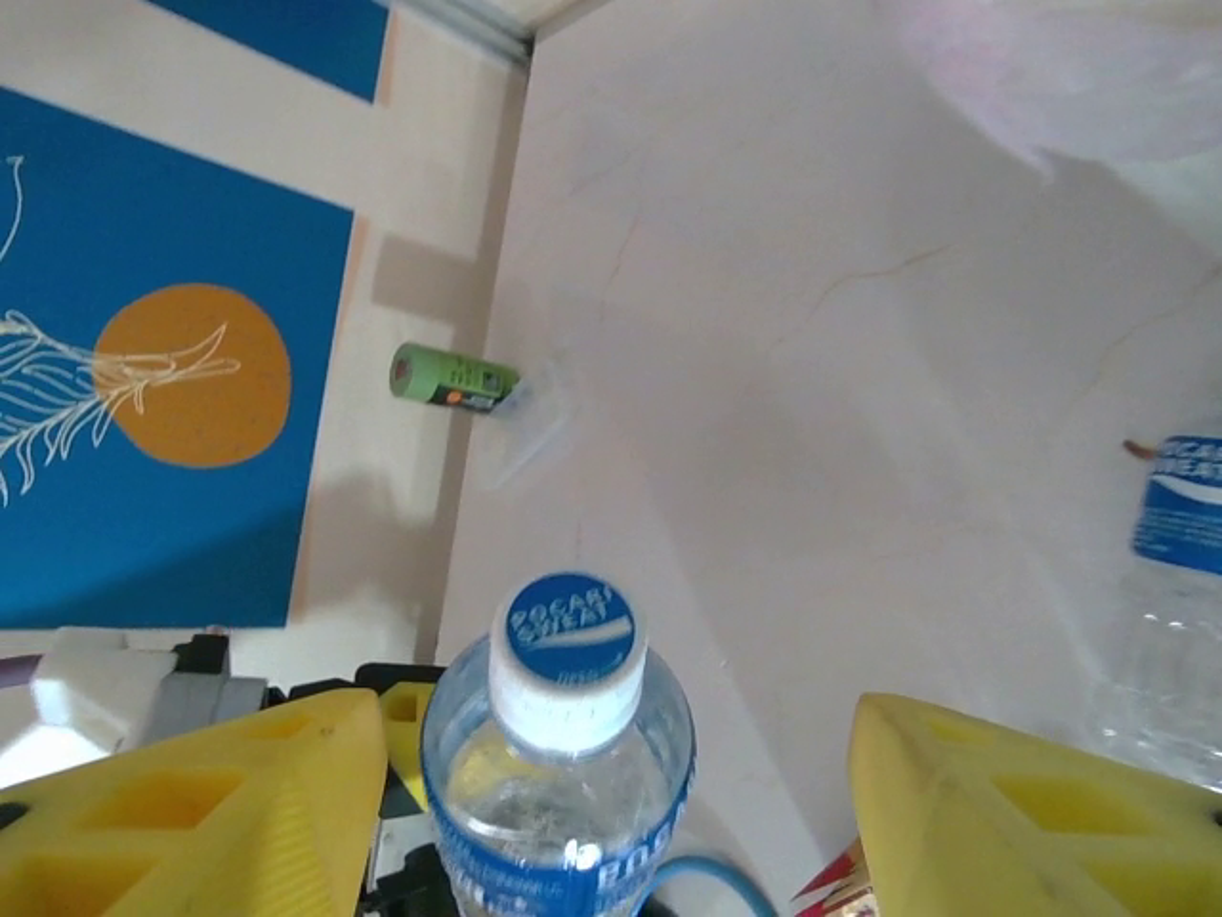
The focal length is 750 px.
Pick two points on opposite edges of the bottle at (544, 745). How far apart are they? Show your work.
True size: about 6.0 cm
Edges: (422, 745), (694, 745)
Size in the image = 694 - 422 = 272 px
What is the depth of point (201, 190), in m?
0.65
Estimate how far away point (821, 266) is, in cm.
46.3
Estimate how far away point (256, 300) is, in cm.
68.3
